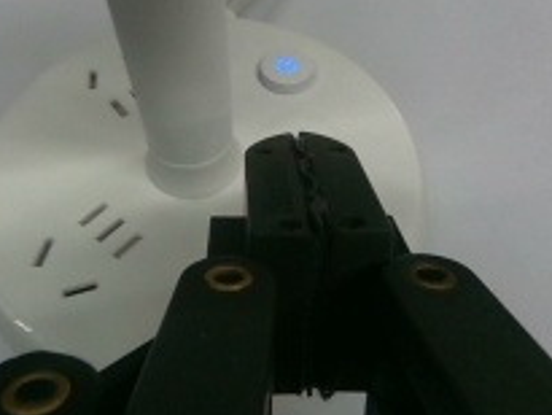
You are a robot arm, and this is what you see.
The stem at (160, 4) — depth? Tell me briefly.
Around 4 inches.
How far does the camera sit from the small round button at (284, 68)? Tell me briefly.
The small round button at (284, 68) sits about 6 inches away.
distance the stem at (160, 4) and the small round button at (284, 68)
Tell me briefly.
That's roughly 3 inches.
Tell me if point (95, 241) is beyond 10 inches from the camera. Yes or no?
no
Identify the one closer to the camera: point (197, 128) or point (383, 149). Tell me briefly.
Point (197, 128), it seems.
